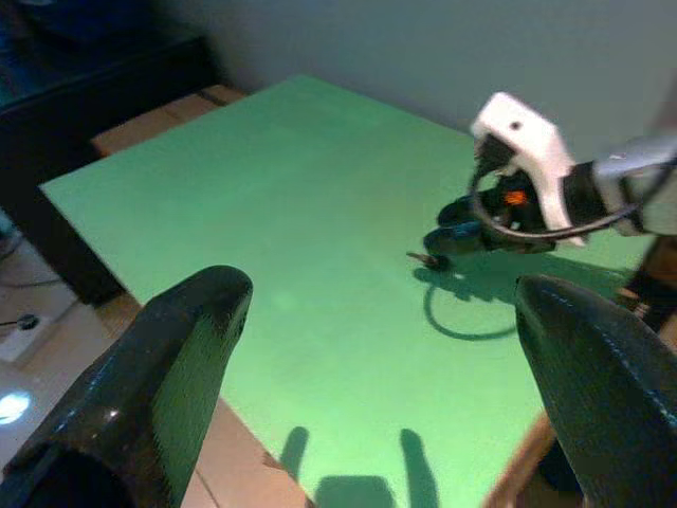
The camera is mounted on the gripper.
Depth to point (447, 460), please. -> 286 mm
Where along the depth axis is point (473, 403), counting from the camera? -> 313 mm
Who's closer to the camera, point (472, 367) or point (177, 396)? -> point (177, 396)
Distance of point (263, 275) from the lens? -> 407 mm
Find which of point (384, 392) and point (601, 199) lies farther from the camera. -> point (384, 392)
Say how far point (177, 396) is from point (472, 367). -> 301 mm
